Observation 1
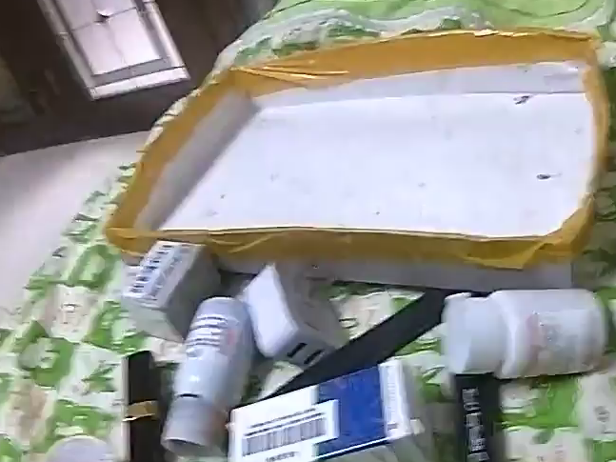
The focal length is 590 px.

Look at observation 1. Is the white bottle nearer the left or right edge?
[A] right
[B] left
A
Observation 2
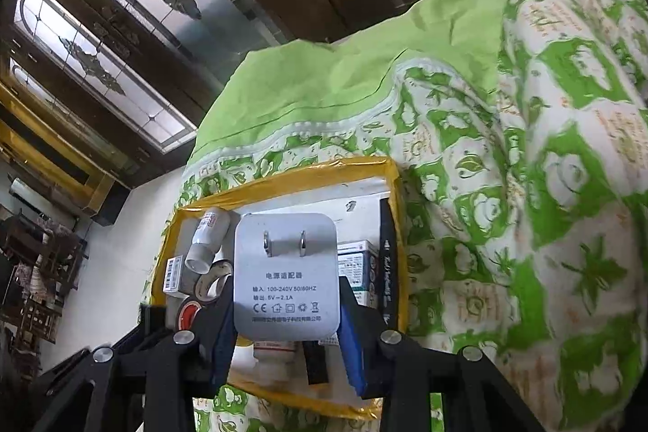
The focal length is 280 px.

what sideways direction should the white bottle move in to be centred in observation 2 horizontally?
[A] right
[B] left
A
